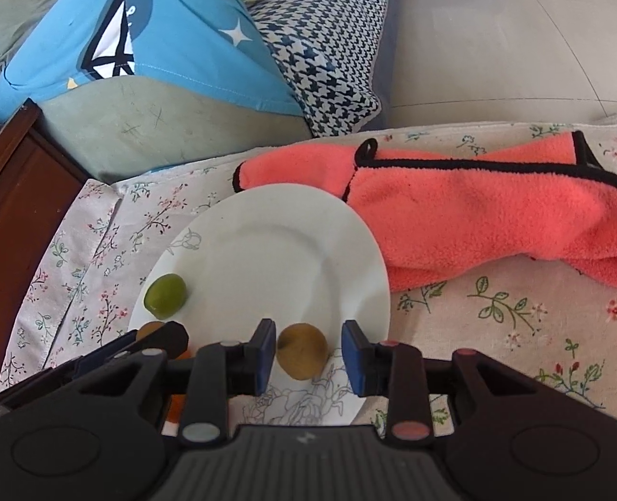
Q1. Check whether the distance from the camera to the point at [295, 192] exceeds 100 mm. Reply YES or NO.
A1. YES

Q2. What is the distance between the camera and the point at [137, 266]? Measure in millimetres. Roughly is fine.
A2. 316 mm

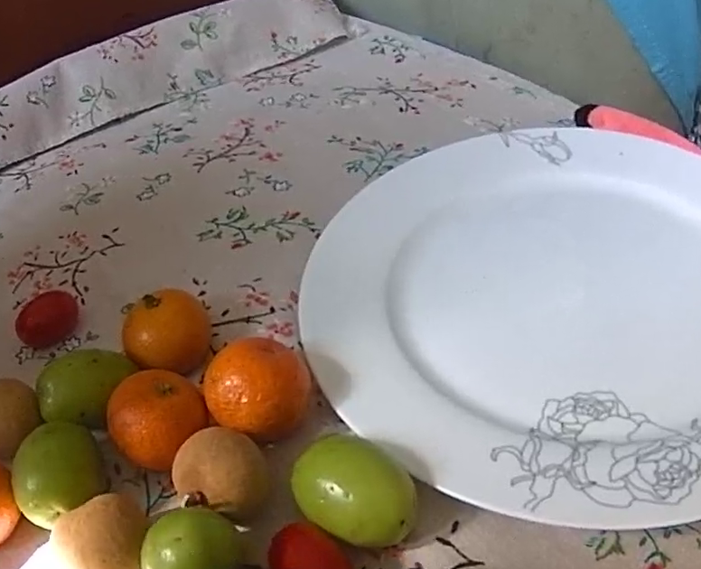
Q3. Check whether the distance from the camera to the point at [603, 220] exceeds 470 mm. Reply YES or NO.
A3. NO

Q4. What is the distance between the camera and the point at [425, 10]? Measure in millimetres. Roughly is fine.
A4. 457 mm

